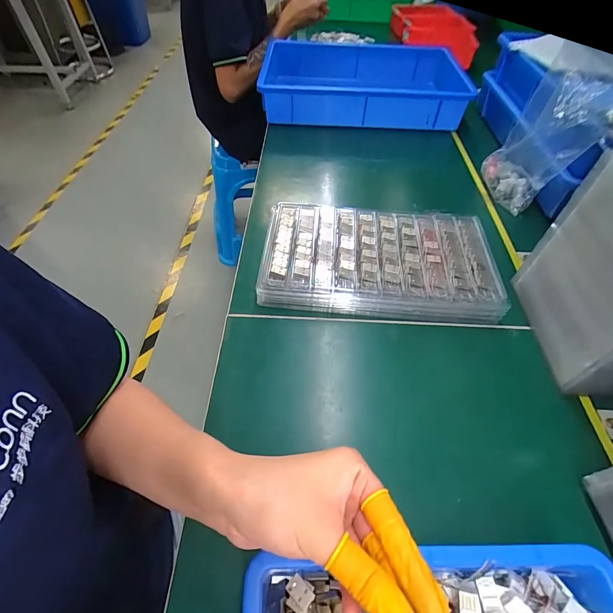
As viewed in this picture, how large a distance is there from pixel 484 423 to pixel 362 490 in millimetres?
221

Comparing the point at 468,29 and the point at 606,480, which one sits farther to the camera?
the point at 468,29

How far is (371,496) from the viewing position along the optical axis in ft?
0.659

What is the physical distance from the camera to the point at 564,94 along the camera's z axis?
1.540 ft

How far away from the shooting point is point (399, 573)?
176 mm

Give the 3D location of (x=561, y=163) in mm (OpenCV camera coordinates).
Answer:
(361, -203, 492)

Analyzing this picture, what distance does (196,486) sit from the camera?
0.206 metres

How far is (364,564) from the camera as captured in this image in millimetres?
177

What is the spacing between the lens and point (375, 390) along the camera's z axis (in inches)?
14.77

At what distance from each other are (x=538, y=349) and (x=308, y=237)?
30.3 centimetres

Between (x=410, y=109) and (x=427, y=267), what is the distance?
16.71 inches

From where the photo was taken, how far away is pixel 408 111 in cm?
68.8

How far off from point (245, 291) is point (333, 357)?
143 mm

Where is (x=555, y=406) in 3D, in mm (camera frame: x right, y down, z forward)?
(260, 105, 365)

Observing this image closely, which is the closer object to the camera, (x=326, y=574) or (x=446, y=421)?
(x=326, y=574)

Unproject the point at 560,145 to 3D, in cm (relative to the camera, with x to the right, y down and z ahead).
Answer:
(35.4, -22.4, 48.5)

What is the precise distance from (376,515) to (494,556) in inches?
4.17

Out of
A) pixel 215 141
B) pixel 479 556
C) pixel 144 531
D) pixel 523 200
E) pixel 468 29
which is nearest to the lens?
pixel 479 556

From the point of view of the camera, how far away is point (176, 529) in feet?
1.400

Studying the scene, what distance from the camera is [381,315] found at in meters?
0.427

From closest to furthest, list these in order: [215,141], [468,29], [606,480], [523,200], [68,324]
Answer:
[68,324] → [606,480] → [523,200] → [468,29] → [215,141]

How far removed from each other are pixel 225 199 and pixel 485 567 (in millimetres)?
1381

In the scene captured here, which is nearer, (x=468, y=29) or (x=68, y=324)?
(x=68, y=324)
